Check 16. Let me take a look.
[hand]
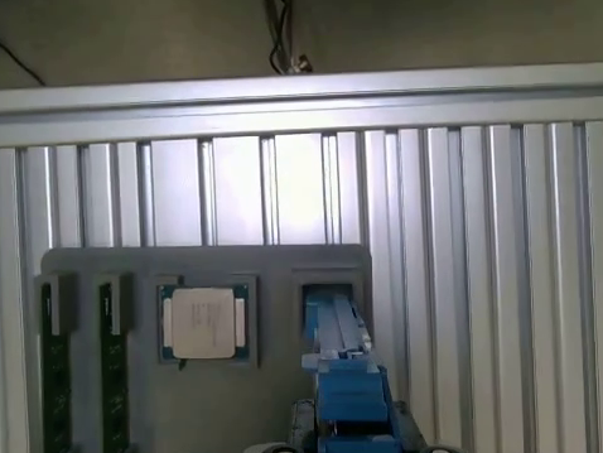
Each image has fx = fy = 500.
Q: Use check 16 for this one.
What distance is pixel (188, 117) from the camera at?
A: 0.316 m
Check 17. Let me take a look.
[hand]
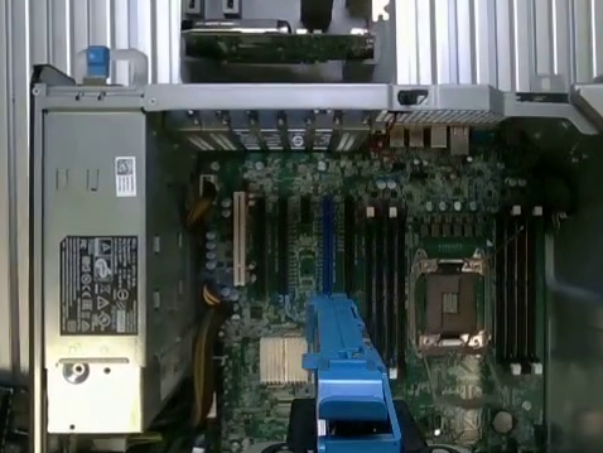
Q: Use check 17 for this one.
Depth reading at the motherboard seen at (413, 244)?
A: 0.470 m
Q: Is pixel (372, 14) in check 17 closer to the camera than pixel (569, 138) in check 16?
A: no
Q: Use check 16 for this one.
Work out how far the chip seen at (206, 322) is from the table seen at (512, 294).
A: 0.190 m
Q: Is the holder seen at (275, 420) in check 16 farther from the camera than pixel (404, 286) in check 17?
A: no
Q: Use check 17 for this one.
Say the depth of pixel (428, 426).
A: 0.471 m
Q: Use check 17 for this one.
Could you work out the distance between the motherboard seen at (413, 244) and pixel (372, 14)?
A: 0.209 m
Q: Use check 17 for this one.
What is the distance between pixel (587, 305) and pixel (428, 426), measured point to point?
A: 0.184 m
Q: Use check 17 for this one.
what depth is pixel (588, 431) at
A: 0.399 m
